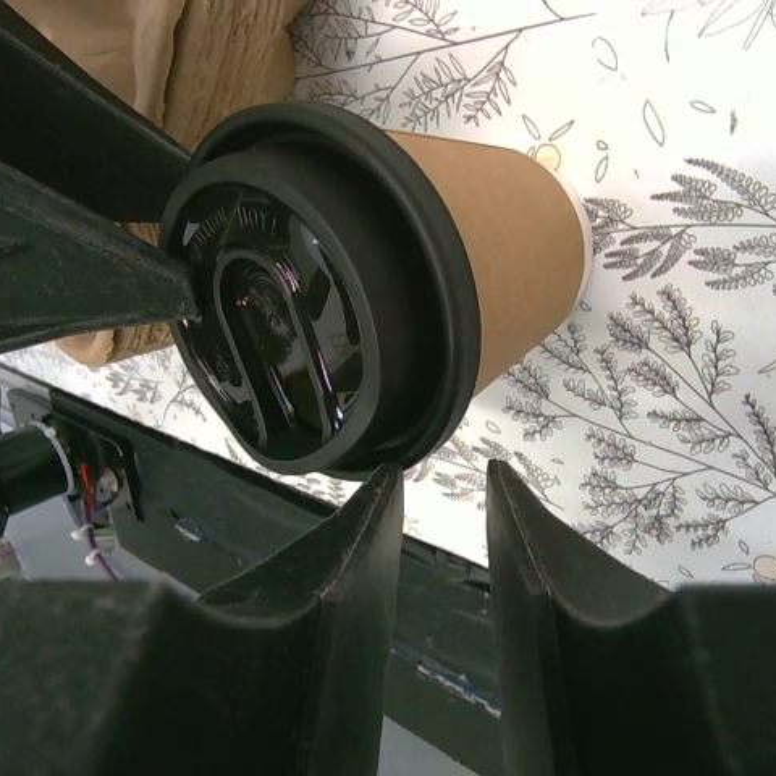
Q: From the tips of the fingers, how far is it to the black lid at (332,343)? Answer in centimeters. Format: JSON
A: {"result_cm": 4.2}
